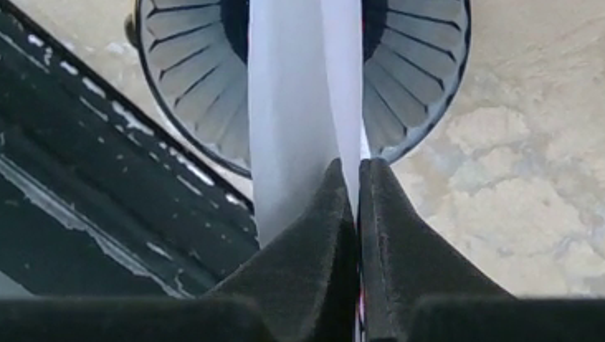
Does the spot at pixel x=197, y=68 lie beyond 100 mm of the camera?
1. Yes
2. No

1.

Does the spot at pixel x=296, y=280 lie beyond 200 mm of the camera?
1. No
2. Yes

1.

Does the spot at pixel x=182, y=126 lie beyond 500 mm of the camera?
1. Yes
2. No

2.

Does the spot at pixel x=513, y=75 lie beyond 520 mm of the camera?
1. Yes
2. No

2.

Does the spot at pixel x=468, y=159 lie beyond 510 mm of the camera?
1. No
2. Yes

1.

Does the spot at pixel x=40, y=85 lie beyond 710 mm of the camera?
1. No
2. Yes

1.

